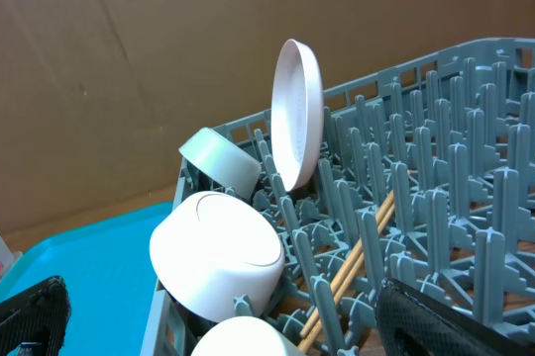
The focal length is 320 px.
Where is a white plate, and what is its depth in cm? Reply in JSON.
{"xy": [296, 113], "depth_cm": 43.9}
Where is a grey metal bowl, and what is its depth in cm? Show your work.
Pixel: (219, 161)
Opposite edges: (189, 139), (255, 183)
Span in pixels = sqrt((255 - 189)**2 + (183 - 139)**2) = 79 px
Actual span ~ 10.3 cm
Depth = focal length * actual span / span in pixels = 320 * 10.3 / 79 = 41.7 cm
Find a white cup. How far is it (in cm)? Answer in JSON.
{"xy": [244, 339], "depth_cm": 16.1}
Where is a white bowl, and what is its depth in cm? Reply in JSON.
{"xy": [216, 258], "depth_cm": 23.2}
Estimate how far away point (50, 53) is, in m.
0.552
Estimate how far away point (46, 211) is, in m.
0.706
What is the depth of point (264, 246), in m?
0.266
